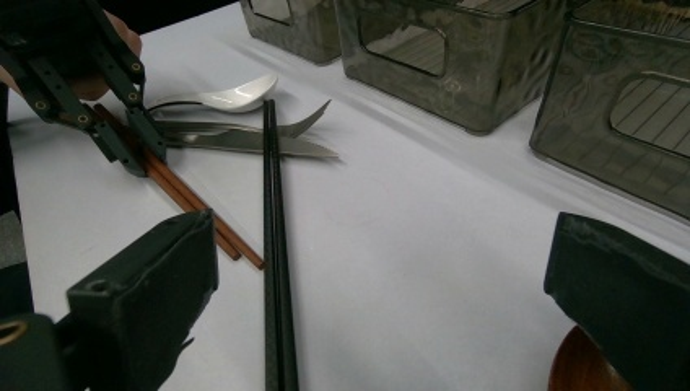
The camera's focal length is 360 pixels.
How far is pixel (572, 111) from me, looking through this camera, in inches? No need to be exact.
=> 7
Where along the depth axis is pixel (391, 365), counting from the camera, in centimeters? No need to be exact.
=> 14
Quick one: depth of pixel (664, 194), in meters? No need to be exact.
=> 0.17
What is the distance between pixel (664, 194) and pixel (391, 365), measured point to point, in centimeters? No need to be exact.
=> 15
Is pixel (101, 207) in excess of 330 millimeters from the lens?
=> No
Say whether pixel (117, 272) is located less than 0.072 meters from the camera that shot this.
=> Yes
